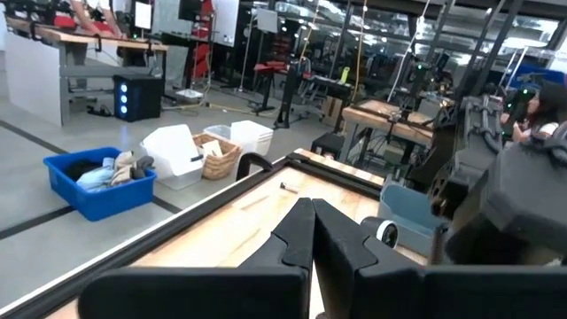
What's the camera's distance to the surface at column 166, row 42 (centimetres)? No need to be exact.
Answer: 386 centimetres from the camera.
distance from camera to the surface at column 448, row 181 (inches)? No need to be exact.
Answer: Its depth is about 10 inches.
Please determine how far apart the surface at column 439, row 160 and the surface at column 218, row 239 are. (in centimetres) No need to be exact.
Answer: Roughly 46 centimetres in a straight line.
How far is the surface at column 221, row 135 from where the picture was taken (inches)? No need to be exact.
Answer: 117 inches from the camera.
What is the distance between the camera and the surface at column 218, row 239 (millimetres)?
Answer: Roughly 500 millimetres.
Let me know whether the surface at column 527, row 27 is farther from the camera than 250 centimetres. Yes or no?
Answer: Yes
